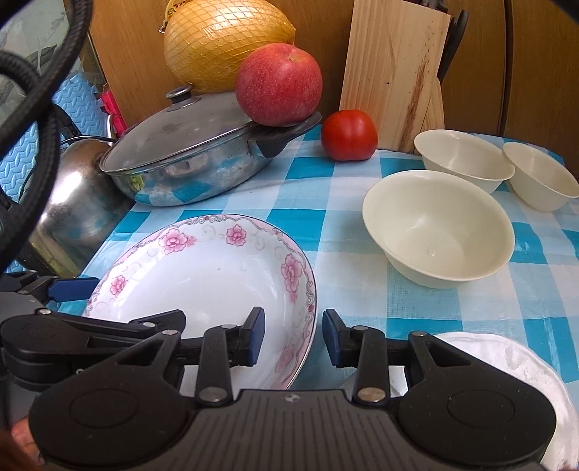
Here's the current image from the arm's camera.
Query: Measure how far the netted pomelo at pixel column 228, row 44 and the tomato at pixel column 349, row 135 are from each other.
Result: 7.1 inches
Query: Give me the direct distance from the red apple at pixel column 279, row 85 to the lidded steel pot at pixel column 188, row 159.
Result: 4.3 inches
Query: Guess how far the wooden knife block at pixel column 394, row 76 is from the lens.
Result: 10.2 inches
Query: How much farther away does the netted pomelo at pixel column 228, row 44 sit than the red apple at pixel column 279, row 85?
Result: 1.4 inches
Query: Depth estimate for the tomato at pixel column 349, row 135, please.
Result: 11.3 inches
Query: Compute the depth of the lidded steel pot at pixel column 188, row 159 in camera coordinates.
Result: 9.3 inches
